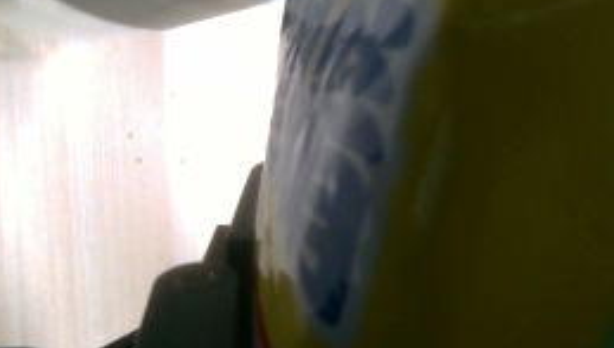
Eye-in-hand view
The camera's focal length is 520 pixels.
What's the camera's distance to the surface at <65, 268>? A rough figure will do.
About 197 millimeters.
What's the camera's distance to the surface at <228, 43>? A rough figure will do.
About 294 millimeters.
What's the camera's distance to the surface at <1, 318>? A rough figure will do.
About 175 millimeters.
